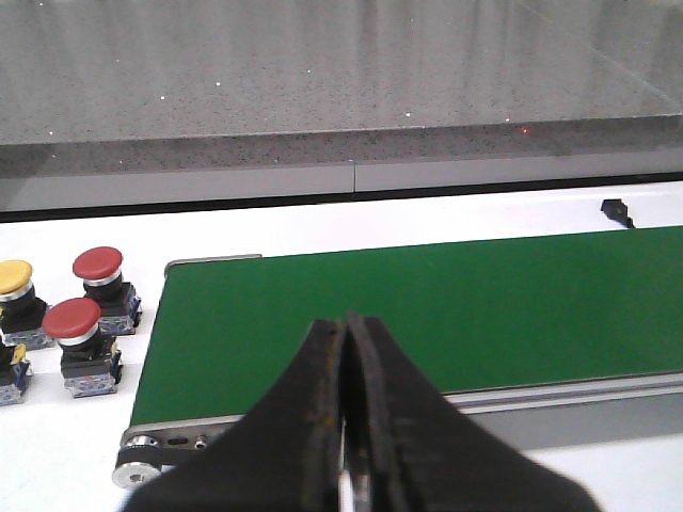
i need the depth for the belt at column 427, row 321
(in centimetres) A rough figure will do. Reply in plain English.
The camera is separated from the belt at column 427, row 321 by 38 cm.
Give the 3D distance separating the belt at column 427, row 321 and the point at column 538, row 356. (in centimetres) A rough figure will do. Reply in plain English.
The distance from the belt at column 427, row 321 to the point at column 538, row 356 is 8 cm.
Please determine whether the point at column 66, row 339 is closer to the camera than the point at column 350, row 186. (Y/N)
Y
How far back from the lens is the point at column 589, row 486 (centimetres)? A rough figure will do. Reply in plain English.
The camera sees the point at column 589, row 486 at a depth of 35 cm.
